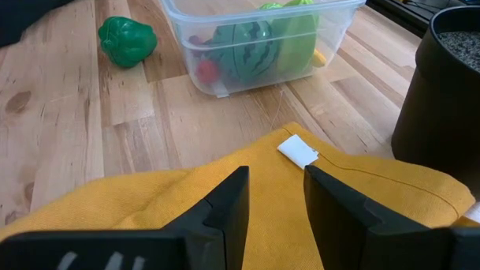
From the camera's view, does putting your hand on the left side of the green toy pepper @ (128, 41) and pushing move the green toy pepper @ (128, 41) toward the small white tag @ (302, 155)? yes
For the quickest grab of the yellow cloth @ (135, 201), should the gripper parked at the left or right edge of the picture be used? left
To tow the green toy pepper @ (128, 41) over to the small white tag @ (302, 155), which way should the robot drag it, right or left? right
